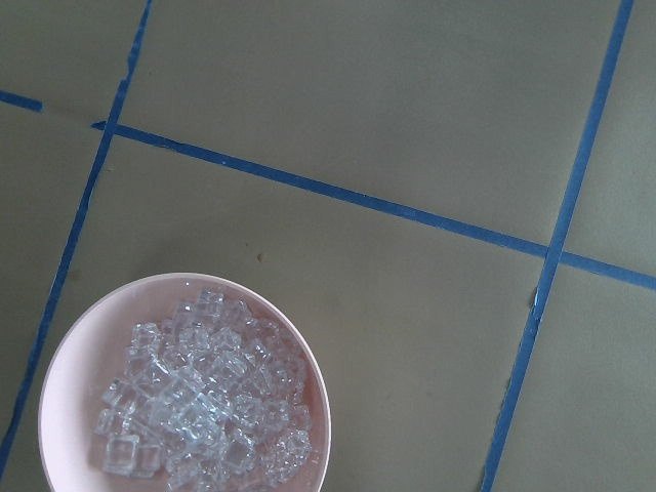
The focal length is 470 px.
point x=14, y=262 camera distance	0.44 m
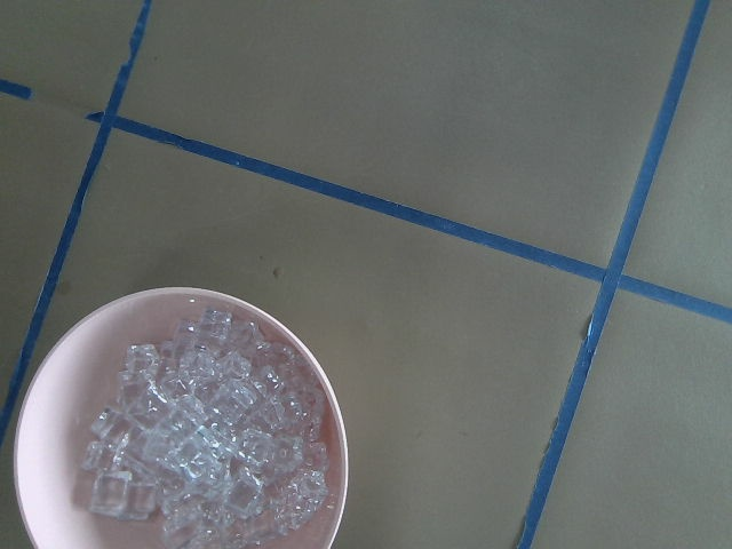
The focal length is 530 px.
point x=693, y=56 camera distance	0.38 m
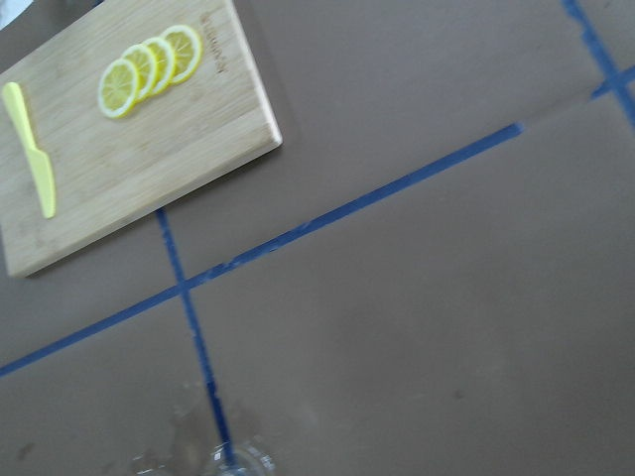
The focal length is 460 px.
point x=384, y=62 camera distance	0.40 m
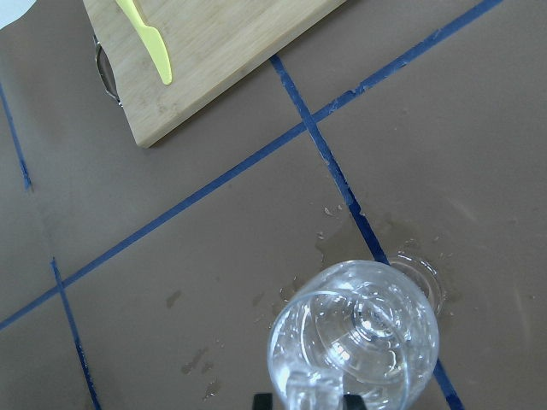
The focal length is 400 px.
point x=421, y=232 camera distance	0.34 m
